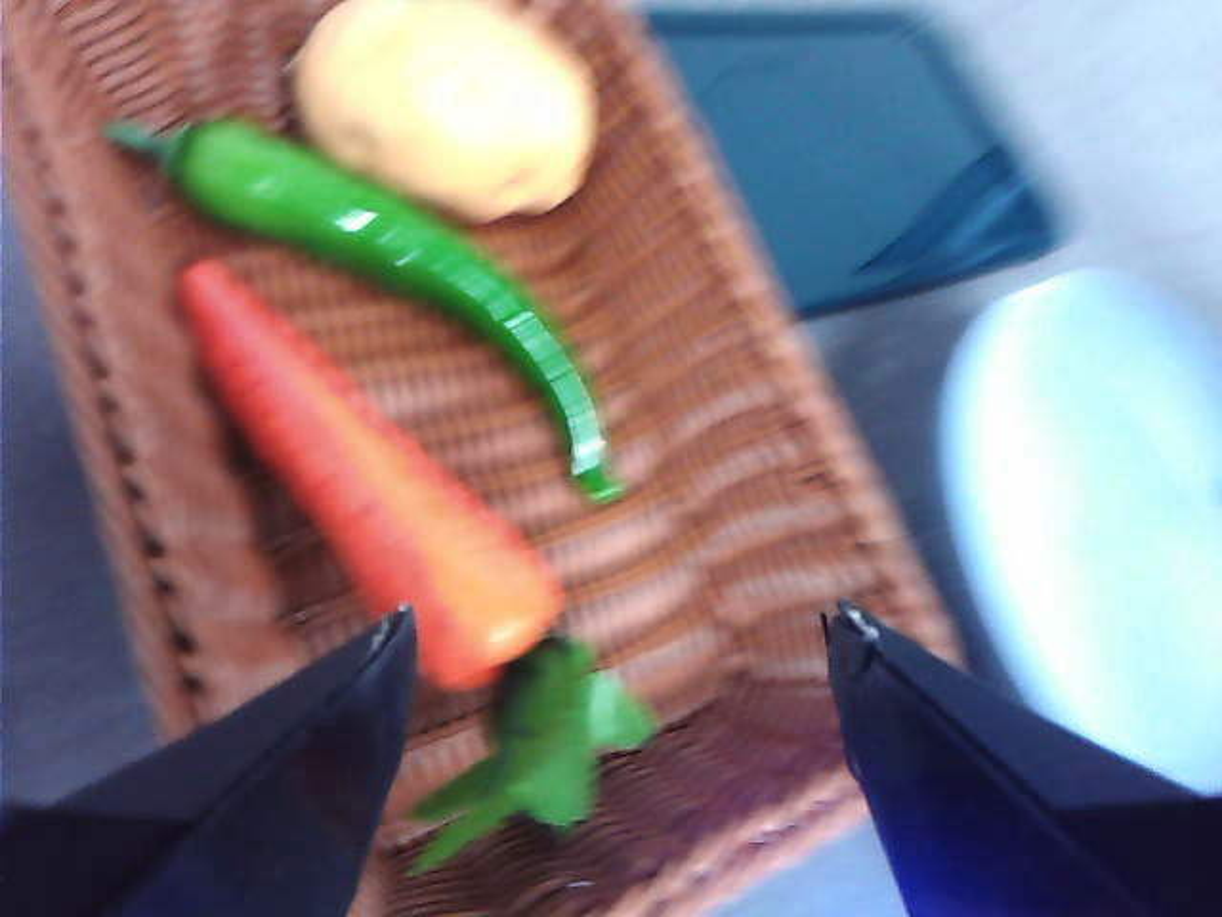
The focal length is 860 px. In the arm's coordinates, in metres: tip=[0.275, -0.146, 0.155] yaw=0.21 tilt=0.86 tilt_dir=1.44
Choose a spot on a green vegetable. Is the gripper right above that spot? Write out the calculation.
Green vegetable: at (260, 182)
Where the gripper would land: (455, 765)
Error right in the image ≈ -0.072 m
Error up in the image ≈ 0.149 m
Image right, in the arm's axes = (cos(yaw), sin(yaw)) = (cos(0.21), sin(0.21)) = (0.978, 0.208)
Image up, in the arm's axes = (-sin(yaw), cos(yaw)) = (-0.208, 0.978)
Move = error right · image right + error up · image up = -0.072 · (0.978, 0.208) + 0.149 · (-0.208, 0.978) = (-0.101, 0.131) m
New position = tip + move = (0.275, -0.146) + (-0.101, 0.131) = (0.174, -0.015) m
Distance to move = √((-0.101)² + 0.131²) = 0.165 m
Lined up (within 0.02 m)? 0.165 ≥ 0.02, so no
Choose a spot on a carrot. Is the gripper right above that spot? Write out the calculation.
Carrot: at (417, 543)
Where the gripper would land: (455, 765)
Error right in the image ≈ -0.020 m
Error up in the image ≈ 0.050 m
Image right, in the arm's axes = (cos(yaw), sin(yaw)) = (cos(0.21), sin(0.21)) = (0.978, 0.208)
Image up, in the arm's axes = (-sin(yaw), cos(yaw)) = (-0.208, 0.978)
Move = error right · image right + error up · image up = -0.020 · (0.978, 0.208) + 0.050 · (-0.208, 0.978) = (-0.030, 0.045) m
New position = tip + move = (0.275, -0.146) + (-0.030, 0.045) = (0.245, -0.101) m
Distance to move = √((-0.030)² + 0.045²) = 0.054 m
Lined up (within 0.02 m)? 0.054 ≥ 0.02, so no
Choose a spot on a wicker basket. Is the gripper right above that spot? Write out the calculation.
Wicker basket: at (757, 516)
Where the gripper would land: (455, 765)
Error right in the image ≈ 0.089 m
Error up in the image ≈ 0.076 m
Image right, in the arm's axes = (cos(yaw), sin(yaw)) = (cos(0.21), sin(0.21)) = (0.978, 0.208)
Image up, in the arm's axes = (-sin(yaw), cos(yaw)) = (-0.208, 0.978)
Move = error right · image right + error up · image up = 0.089 · (0.978, 0.208) + 0.076 · (-0.208, 0.978) = (0.071, 0.093) m
New position = tip + move = (0.275, -0.146) + (0.071, 0.093) = (0.346, -0.053) m
Distance to move = √(0.071² + 0.093²) = 0.117 m
Lined up (within 0.02 m)? 0.117 ≥ 0.02, so no
